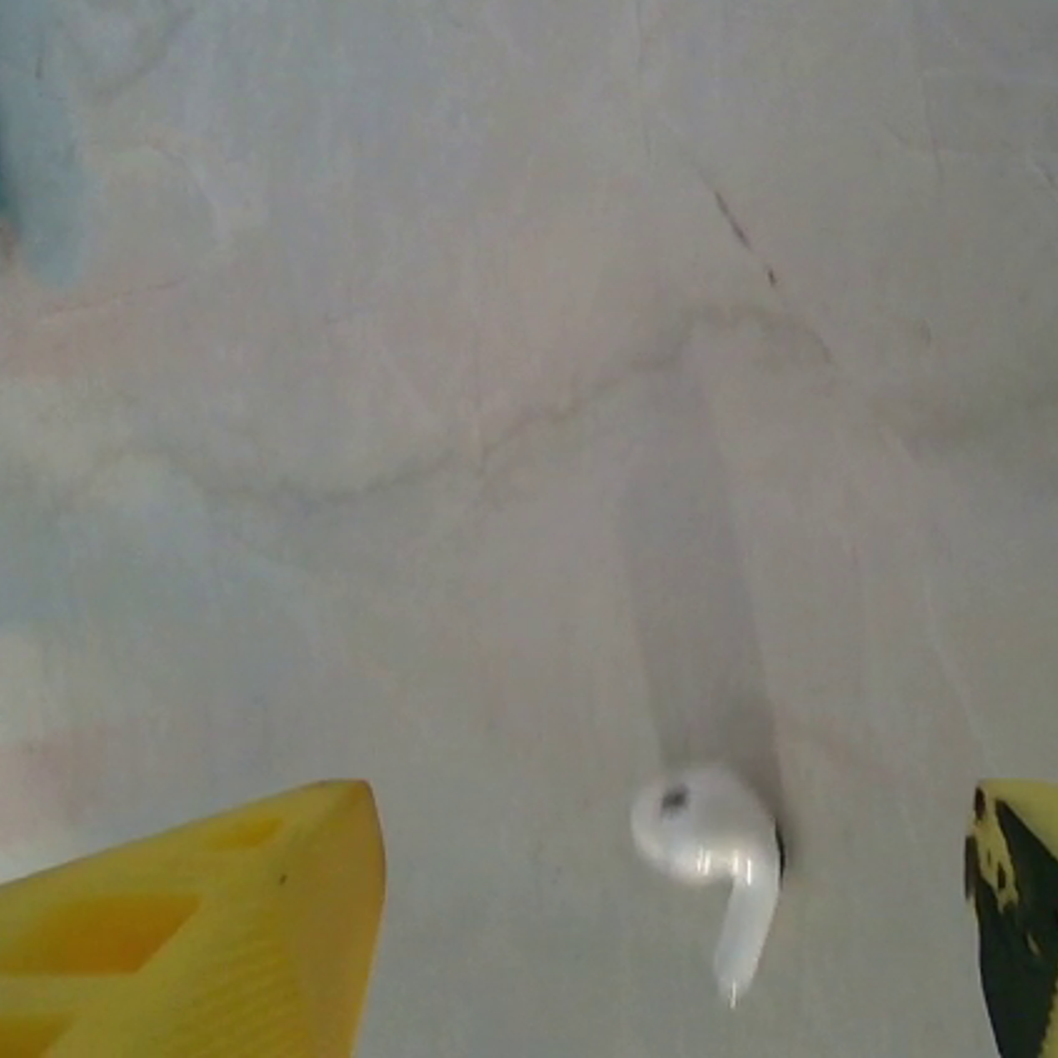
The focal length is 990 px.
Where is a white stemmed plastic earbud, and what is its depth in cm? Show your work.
Location: (704, 826)
Opposite edges: (673, 778), (765, 936)
Apparent size = √((765 − 673)² + (936 − 778)²) = 183 px
Real size ≈ 2.5 cm
Distance = focal length × real size ÷ apparent size = 990 × 2.5 ÷ 183 = 13.5 cm
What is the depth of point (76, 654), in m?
0.311
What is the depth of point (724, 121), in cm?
14.4
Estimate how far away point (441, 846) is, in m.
0.192
